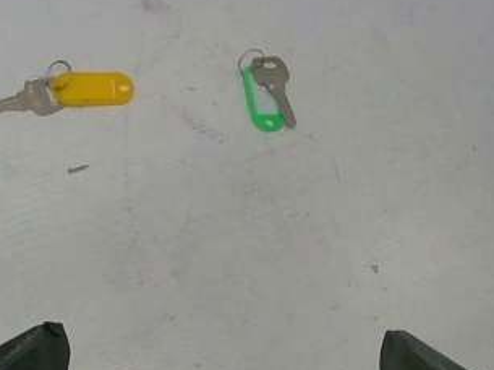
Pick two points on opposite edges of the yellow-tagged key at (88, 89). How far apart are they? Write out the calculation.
True size ~ 4.8 cm
Opposite edges: (52, 89), (133, 89)
Apparent size = 133 - 52 = 81 px
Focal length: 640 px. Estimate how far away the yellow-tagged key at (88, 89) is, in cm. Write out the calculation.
Depth = focal length * true size / apparent size = 640 * 4.8 / 81 = 37.9 cm
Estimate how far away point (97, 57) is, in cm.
39.5
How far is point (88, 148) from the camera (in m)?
0.37
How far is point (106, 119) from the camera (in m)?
0.38
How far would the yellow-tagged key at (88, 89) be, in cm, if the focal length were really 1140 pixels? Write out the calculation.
Depth = focal length * true size / apparent size = 1140 * 4.8 / 81 = 67.6 cm
